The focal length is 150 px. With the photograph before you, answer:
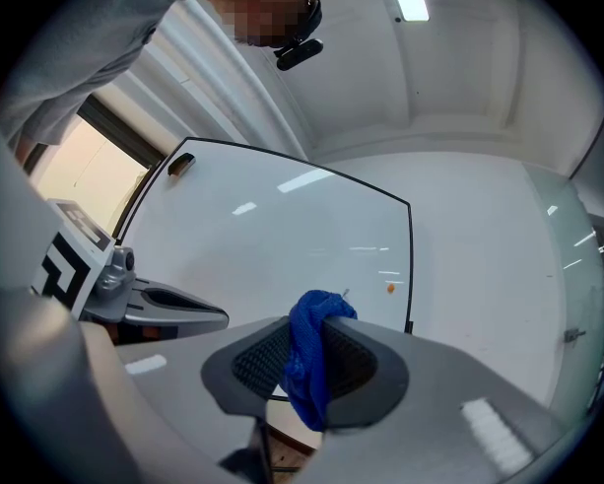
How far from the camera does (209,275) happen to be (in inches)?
16.52

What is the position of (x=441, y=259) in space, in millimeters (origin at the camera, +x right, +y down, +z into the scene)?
(851, 107, 702)

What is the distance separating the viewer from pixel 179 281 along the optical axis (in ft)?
1.292

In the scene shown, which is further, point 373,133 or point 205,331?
point 373,133

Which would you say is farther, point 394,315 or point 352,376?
point 394,315

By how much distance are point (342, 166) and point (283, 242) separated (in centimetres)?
133.1

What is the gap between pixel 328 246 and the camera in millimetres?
523

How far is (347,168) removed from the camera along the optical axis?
1.391m

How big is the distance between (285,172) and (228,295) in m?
0.505

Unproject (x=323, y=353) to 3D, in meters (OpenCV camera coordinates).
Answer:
(0.015, 0.080, 0.091)

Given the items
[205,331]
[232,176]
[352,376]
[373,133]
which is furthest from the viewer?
[373,133]

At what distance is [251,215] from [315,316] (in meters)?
0.469

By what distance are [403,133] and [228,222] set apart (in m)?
2.151

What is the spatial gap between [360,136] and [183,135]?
6.389 ft

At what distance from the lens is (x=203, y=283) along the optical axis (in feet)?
1.343

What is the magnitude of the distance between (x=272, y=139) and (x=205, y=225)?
0.761m

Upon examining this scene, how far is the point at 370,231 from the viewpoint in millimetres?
581

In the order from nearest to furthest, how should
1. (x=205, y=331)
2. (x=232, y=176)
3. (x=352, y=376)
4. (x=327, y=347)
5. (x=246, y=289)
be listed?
(x=352, y=376) → (x=327, y=347) → (x=205, y=331) → (x=246, y=289) → (x=232, y=176)

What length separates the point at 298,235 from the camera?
51.3cm

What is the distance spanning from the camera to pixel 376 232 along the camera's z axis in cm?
58.5

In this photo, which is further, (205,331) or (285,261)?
(285,261)

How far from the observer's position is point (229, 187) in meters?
0.520

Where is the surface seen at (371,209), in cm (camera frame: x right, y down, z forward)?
(31.0, -14.5, 61.8)
